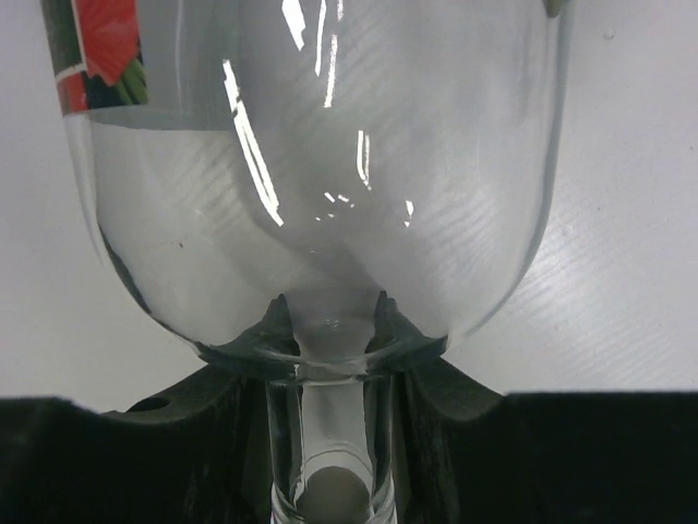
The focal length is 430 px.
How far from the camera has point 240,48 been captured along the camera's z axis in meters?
0.119

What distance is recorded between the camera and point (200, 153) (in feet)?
0.425

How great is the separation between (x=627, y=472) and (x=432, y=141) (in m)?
0.122

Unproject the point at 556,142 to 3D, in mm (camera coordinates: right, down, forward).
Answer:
(66, -39, 137)

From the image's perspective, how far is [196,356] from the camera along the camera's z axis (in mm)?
159

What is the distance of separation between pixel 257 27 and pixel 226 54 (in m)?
0.012

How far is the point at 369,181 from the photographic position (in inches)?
5.35

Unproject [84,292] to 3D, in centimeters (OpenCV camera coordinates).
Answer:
(-9.6, 1.0, 15.2)

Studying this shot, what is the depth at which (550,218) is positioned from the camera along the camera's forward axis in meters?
0.144

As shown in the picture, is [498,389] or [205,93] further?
[498,389]

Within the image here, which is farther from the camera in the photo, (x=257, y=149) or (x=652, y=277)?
(x=652, y=277)

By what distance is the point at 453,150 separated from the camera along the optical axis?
0.464 ft

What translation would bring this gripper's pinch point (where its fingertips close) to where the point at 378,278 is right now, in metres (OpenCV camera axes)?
(0.015, -0.015, 0.001)

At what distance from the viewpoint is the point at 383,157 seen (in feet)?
0.445

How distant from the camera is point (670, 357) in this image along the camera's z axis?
15.7cm

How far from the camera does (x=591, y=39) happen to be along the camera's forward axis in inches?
5.02

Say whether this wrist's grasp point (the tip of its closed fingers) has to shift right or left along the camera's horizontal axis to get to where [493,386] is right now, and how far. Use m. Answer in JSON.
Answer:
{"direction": "right", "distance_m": 0.060}

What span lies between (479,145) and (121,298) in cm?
13.5

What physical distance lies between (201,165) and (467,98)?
0.284 ft

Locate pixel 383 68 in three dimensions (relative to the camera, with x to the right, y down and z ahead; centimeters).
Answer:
(1.0, -6.0, 13.0)

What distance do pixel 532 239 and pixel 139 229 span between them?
13.4 cm

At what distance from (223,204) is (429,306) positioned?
3.23 inches

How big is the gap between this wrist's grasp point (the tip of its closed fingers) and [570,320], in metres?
0.085

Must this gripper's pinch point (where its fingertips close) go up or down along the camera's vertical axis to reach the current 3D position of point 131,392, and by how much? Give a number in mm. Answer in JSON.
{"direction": "down", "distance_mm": 30}

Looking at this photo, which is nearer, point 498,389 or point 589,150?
point 589,150
